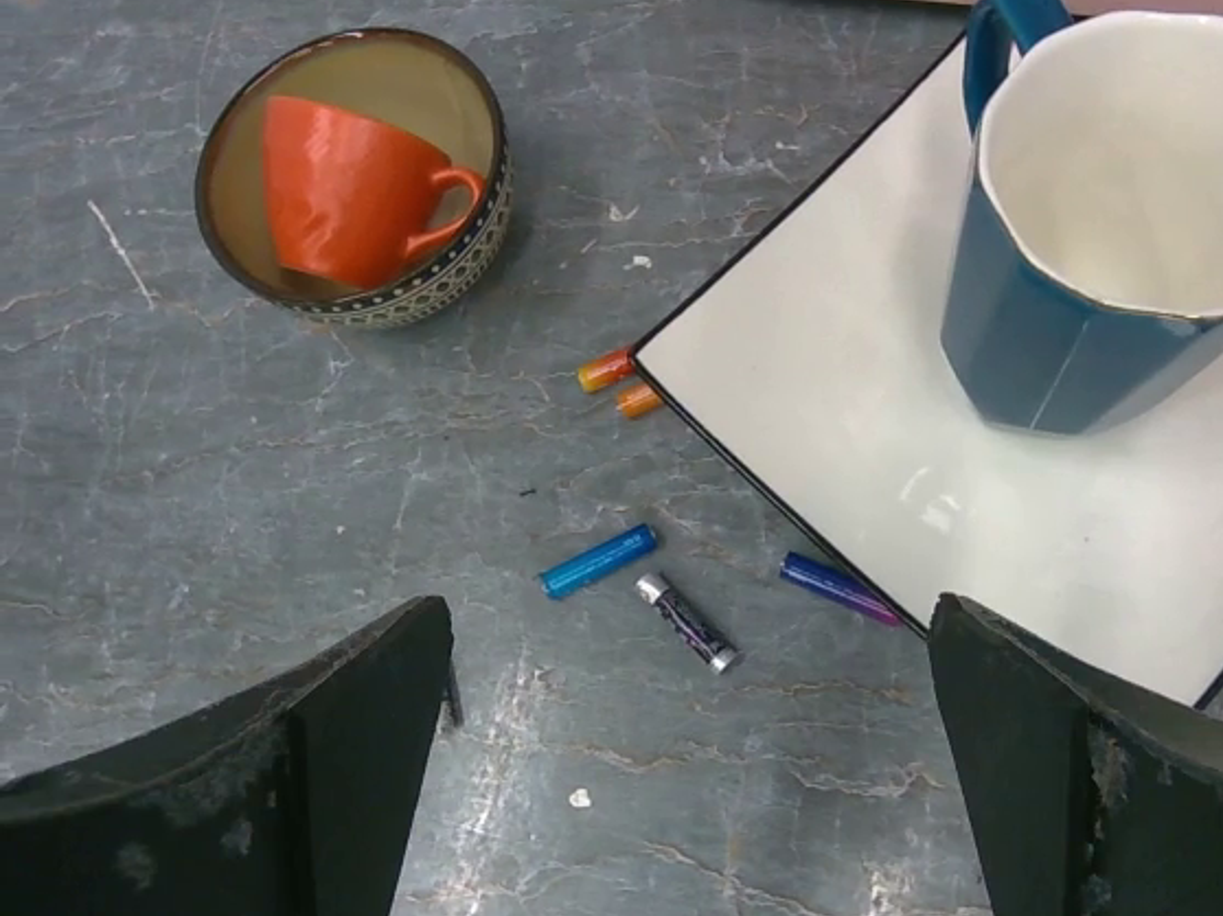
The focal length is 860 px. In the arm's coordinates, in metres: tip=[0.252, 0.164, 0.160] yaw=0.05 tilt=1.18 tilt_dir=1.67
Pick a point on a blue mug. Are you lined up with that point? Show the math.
Blue mug: at (1167, 180)
Going straight down, the gripper lands at: (744, 691)
Offset right in the image ≈ 0.116 m
Offset up in the image ≈ 0.110 m
Image right, in the arm's axes = (cos(yaw), sin(yaw)) = (cos(0.05), sin(0.05)) = (0.999, 0.050)
Image up, in the arm's axes = (-sin(yaw), cos(yaw)) = (-0.050, 0.999)
Move = offset right × image right + offset up × image up = 0.116 × (0.999, 0.050) + 0.110 × (-0.050, 0.999) = (0.110, 0.116) m
Target = tip + move = (0.252, 0.164) + (0.110, 0.116) = (0.362, 0.280) m
Distance to move = √(0.110² + 0.116²) = 0.160 m
Lined up (within 0.02 m)? 0.160 ≥ 0.02, so no
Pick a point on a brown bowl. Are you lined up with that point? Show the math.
Brown bowl: at (406, 79)
Going straight down, the gripper lands at: (744, 691)
Offset right in the image ≈ -0.112 m
Offset up in the image ≈ 0.217 m
Image right, in the arm's axes = (cos(yaw), sin(yaw)) = (cos(0.05), sin(0.05)) = (0.999, 0.050)
Image up, in the arm's axes = (-sin(yaw), cos(yaw)) = (-0.050, 0.999)
Move = offset right × image right + offset up × image up = -0.112 × (0.999, 0.050) + 0.217 × (-0.050, 0.999) = (-0.123, 0.211) m
Target = tip + move = (0.252, 0.164) + (-0.123, 0.211) = (0.129, 0.375) m
Distance to move = √((-0.123)² + 0.211²) = 0.244 m
Lined up (within 0.02 m)? 0.244 ≥ 0.02, so no
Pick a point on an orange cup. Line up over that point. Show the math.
Orange cup: at (353, 185)
Going straight down, the gripper lands at: (744, 691)
Offset right in the image ≈ -0.123 m
Offset up in the image ≈ 0.166 m
Image right, in the arm's axes = (cos(yaw), sin(yaw)) = (cos(0.05), sin(0.05)) = (0.999, 0.050)
Image up, in the arm's axes = (-sin(yaw), cos(yaw)) = (-0.050, 0.999)
Move = offset right × image right + offset up × image up = -0.123 × (0.999, 0.050) + 0.166 × (-0.050, 0.999) = (-0.131, 0.160) m
Target = tip + move = (0.252, 0.164) + (-0.131, 0.160) = (0.121, 0.324) m
Distance to move = √((-0.131)² + 0.160²) = 0.207 m
Lined up before moving (within 0.02 m)? 0.207 ≥ 0.02, so no
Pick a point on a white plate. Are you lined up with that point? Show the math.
White plate: at (1151, 542)
Going straight down, the gripper lands at: (744, 691)
Offset right in the image ≈ 0.135 m
Offset up in the image ≈ 0.042 m
Image right, in the arm's axes = (cos(yaw), sin(yaw)) = (cos(0.05), sin(0.05)) = (0.999, 0.050)
Image up, in the arm's axes = (-sin(yaw), cos(yaw)) = (-0.050, 0.999)
Move = offset right × image right + offset up × image up = 0.135 × (0.999, 0.050) + 0.042 × (-0.050, 0.999) = (0.133, 0.049) m
Target = tip + move = (0.252, 0.164) + (0.133, 0.049) = (0.385, 0.213) m
Distance to move = √(0.133² + 0.049²) = 0.142 m
Lined up (within 0.02 m)? 0.142 ≥ 0.02, so no
